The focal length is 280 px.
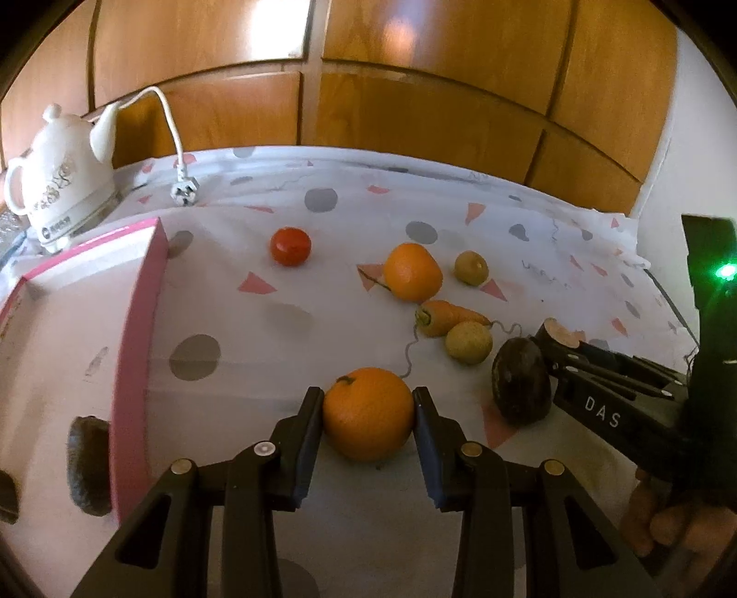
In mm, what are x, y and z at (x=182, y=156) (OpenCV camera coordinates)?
(-193, -172, 213)

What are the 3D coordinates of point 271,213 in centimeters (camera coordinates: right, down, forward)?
(-8.1, -9.2, 22.3)

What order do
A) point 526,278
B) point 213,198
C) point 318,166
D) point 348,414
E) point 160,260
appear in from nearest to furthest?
point 348,414, point 160,260, point 526,278, point 213,198, point 318,166

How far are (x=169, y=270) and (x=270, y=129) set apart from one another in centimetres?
27.1

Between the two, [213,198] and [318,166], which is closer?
[213,198]

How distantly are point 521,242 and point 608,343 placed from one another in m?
0.149

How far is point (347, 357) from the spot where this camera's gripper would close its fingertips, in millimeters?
24

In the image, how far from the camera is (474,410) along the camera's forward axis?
0.444ft

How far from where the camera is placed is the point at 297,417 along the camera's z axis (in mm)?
93

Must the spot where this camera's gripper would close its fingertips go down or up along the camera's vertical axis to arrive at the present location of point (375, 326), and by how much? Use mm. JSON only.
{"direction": "up", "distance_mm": 31}

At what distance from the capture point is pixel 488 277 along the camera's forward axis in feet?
0.741

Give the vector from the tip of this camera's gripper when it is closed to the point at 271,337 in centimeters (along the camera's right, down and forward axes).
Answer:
(-5.1, -2.5, 1.5)

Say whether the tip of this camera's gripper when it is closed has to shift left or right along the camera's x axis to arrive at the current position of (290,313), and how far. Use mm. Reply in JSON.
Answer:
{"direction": "left", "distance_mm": 43}

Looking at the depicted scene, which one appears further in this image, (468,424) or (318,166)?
(318,166)

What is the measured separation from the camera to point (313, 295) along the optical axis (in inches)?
6.88

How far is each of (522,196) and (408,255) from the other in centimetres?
35.2

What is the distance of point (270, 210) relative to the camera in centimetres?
22.4

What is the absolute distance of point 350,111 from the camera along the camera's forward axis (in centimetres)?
31.0

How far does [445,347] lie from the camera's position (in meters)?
0.157

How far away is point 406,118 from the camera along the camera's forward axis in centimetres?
32.3

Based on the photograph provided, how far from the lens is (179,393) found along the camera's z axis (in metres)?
0.112

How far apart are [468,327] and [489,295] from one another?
7.4cm

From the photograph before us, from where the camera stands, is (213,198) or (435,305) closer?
(435,305)

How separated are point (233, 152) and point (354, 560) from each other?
0.412m

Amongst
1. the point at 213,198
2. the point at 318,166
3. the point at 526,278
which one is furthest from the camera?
the point at 318,166

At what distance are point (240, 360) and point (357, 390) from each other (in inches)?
2.67

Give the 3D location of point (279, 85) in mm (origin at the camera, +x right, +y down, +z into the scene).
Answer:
(-114, -312, 266)
